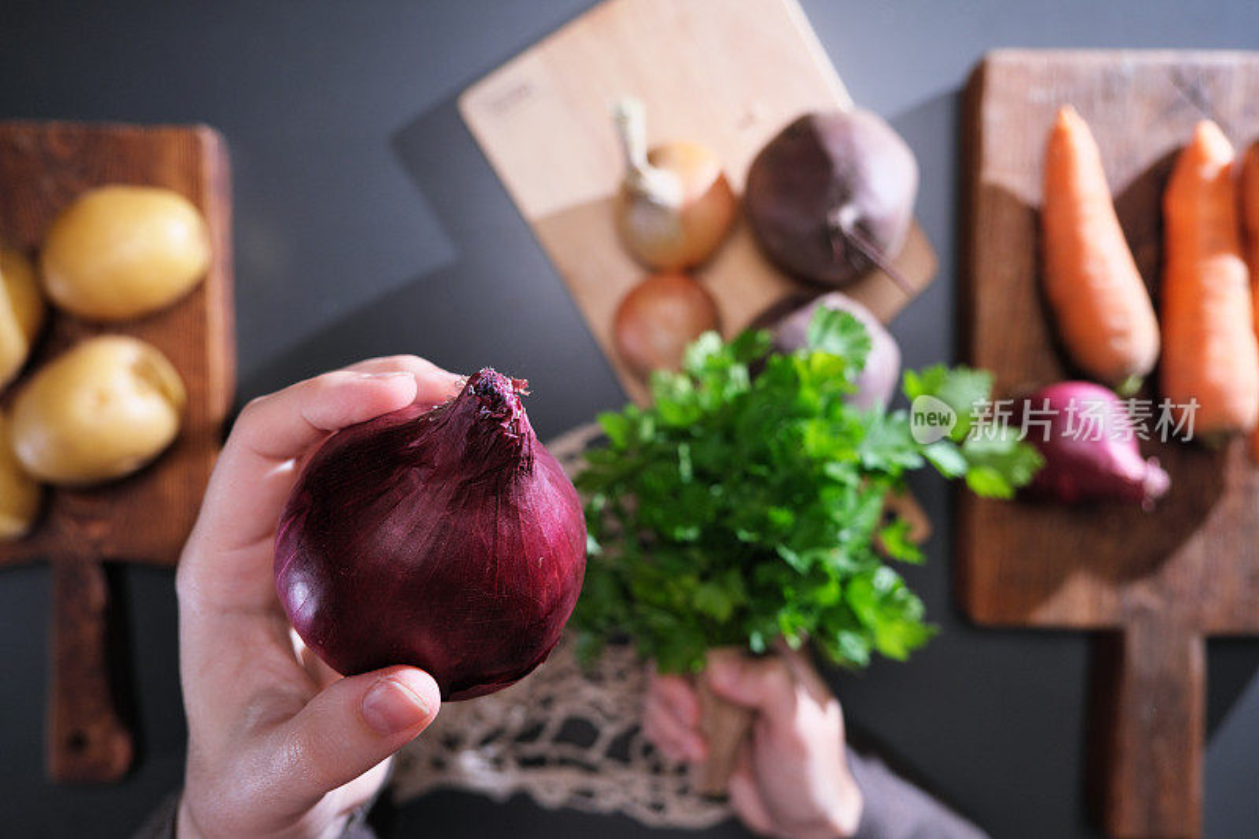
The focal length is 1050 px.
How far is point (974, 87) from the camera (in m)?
0.621
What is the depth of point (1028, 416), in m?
0.597
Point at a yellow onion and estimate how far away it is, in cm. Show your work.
Pixel: (669, 197)
Edge pixels: (630, 99), (696, 265)
Size in pixels = √((696 - 630)² + (265 - 99)²) = 179 px
True size ≈ 10.0 cm
Depth = focal length × true size / size in pixels = 1050 × 10.0 / 179 = 58.7 cm
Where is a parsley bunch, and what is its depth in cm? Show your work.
Pixel: (768, 502)
Edge pixels: (586, 578), (985, 399)
Size in pixels = √((985 - 586)² + (578 - 399)²) = 437 px
True size ≈ 20.1 cm
Depth = focal length × true size / size in pixels = 1050 × 20.1 / 437 = 48.3 cm
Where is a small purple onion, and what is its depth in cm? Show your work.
Pixel: (1088, 446)
Edge pixels: (1026, 397), (1154, 501)
Size in pixels = √((1154 - 1026)² + (501 - 397)²) = 165 px
True size ≈ 9.2 cm
Depth = focal length × true size / size in pixels = 1050 × 9.2 / 165 = 58.5 cm
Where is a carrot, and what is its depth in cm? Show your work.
Pixel: (1091, 263)
Edge pixels: (1059, 109), (1126, 392)
Size in pixels = √((1126 - 1059)² + (392 - 109)²) = 291 px
True size ≈ 16.3 cm
Depth = focal length × true size / size in pixels = 1050 × 16.3 / 291 = 58.8 cm
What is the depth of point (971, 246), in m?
0.620
